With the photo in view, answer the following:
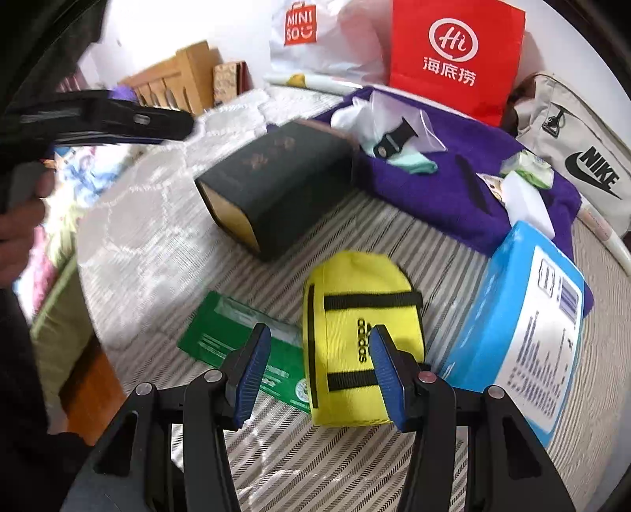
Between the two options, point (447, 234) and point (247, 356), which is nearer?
point (247, 356)

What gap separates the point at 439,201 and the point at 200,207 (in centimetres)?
23.5

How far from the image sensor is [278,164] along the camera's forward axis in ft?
0.534

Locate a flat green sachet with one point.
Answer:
(241, 339)

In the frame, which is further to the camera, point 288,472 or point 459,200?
point 459,200

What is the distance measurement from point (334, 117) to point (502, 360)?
0.846 feet

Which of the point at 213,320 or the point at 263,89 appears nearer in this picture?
the point at 213,320

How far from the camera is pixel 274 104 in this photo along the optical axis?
1.199 feet

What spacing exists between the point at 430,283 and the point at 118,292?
298 millimetres

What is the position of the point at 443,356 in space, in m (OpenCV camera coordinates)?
(0.088, 0.064, 0.151)

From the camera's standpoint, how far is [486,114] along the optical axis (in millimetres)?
284

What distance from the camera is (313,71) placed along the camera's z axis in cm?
36.1

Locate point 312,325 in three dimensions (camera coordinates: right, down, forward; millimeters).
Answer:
(-5, 34, 143)

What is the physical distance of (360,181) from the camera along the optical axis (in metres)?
0.221

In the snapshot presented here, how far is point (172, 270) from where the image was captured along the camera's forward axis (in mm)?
197

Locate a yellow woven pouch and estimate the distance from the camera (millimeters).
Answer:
(359,339), 136 millimeters

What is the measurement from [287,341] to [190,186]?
225 mm

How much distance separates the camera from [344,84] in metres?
0.342

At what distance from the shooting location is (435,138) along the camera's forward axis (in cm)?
26.7
